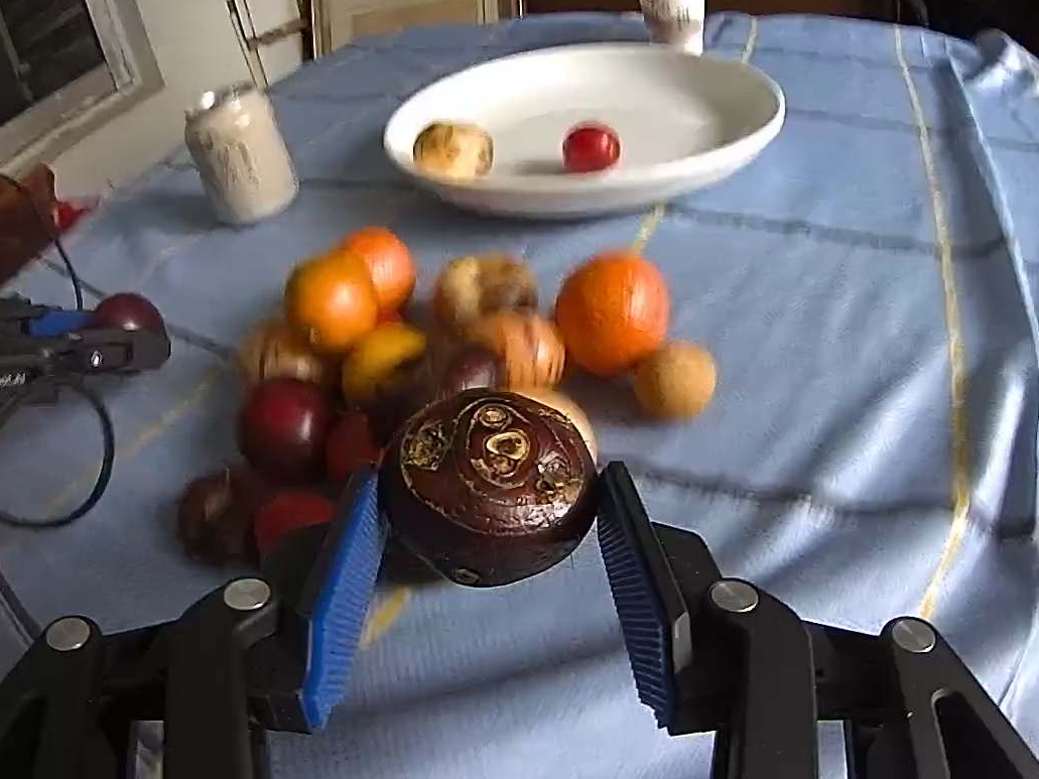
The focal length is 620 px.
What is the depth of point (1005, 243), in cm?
22.9
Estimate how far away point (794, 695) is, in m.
0.05
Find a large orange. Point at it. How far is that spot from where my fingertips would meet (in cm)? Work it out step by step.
Where the fingertips would meet: at (499, 493), depth ≈ 12.9 cm
Large orange: at (610, 313), depth ≈ 21.5 cm
Forward = object depth − fingertip depth = 21.5 − 12.9 = 8.6 cm
Right of the fingertips ≈ 3.9 cm
Down from the fingertips ≈ -3.9 cm
Distance = √(forward² + right² + down²) = √(8.6² + 3.9² + (-3.9)²) = 10.2 cm
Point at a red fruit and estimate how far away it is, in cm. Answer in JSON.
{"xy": [285, 418], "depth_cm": 20.6}
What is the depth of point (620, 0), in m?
1.27
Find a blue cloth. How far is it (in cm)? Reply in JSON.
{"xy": [956, 318], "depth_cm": 21.6}
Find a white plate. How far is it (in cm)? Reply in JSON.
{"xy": [688, 118], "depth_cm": 39.9}
